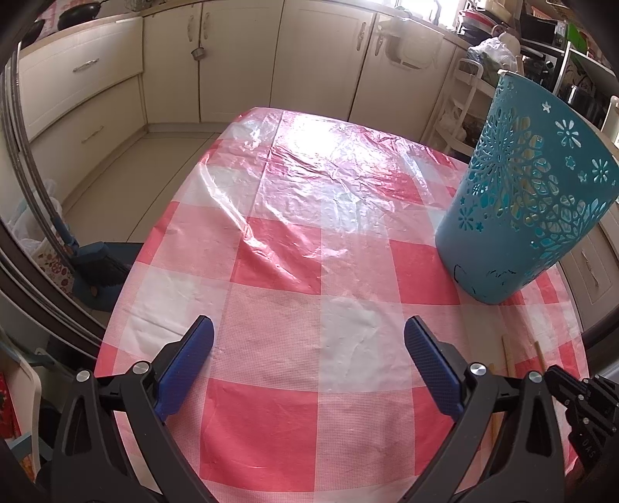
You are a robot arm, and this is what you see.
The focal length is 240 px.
Prompt: Quick one: how much further out is point [204, 105] than point [447, 348]? Answer in a sentence.
Response: Depth difference is 86.1 cm.

Prompt: Please identify which of point [398, 111] and point [265, 373] is nearest the camera. Answer in a sentence.
Response: Point [265, 373] is nearer.

Prompt: Give me the depth of point [351, 226]. Tell me briefly.
Response: Roughly 18.3 cm.

